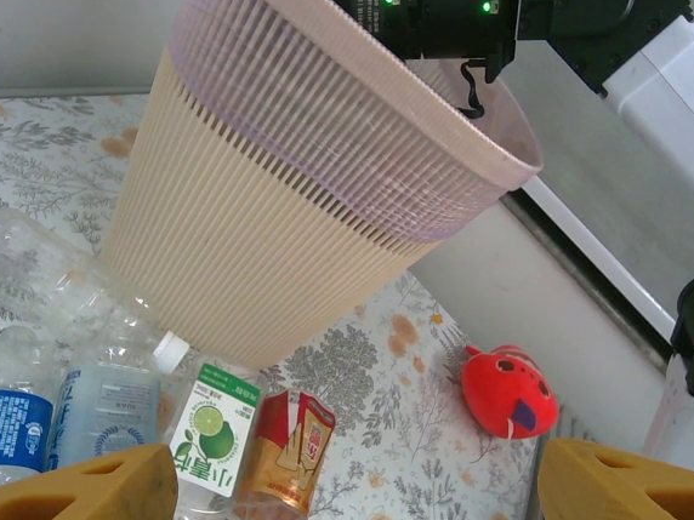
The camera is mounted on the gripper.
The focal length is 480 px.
Input: To swap the places of the blue-label bottle at 1,433 and the red-and-orange-label bottle at 288,452, which way in the image must the red-and-orange-label bottle at 288,452 move, left or right?
Output: Left.
Input: If you cut the picture in two and binned the half without the blue-label bottle at 1,433, which half, right or left, did you bin?
Output: Right.
